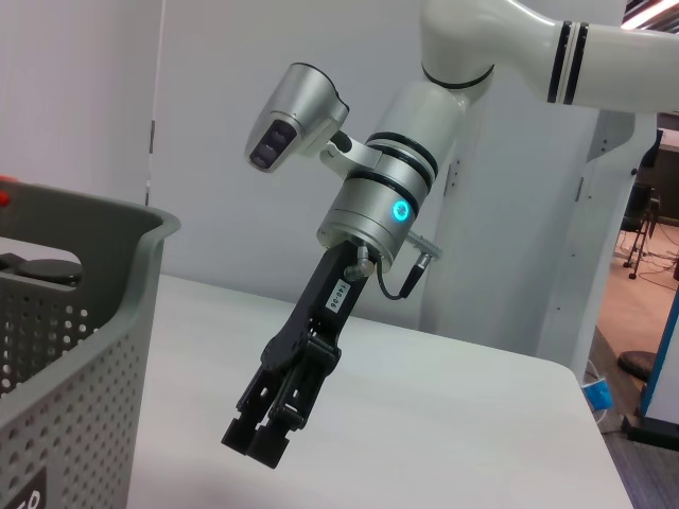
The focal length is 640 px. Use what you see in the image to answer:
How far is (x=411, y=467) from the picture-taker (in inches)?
20.52

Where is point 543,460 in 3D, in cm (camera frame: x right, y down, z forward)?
(18.3, 17.5, 56.7)

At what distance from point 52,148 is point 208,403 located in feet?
1.15

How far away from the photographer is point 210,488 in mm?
453

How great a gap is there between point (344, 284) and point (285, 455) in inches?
7.05

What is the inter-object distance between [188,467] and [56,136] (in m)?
0.42

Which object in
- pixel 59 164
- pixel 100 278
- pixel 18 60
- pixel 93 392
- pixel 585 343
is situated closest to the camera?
pixel 93 392

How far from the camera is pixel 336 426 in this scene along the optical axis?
565 millimetres

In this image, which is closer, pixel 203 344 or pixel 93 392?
pixel 93 392

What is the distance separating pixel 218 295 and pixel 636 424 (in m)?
2.04

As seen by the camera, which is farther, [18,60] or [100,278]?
[18,60]

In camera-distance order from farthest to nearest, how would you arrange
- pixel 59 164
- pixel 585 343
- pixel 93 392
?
pixel 585 343 > pixel 59 164 > pixel 93 392

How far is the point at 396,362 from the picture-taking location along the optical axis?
2.380 feet

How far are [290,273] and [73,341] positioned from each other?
0.48 metres

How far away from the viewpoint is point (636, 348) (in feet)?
10.55

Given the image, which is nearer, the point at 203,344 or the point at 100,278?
the point at 100,278

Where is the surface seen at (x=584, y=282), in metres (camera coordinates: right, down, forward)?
(0.703, 0.065, 1.823)

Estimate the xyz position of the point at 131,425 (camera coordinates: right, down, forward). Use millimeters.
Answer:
(-115, 95, 372)

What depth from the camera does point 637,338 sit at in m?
3.39

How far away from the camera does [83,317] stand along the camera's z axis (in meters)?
0.41

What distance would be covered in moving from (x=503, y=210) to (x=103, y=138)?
0.53 metres

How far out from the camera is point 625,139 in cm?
174.1

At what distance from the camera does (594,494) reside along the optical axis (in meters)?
0.53
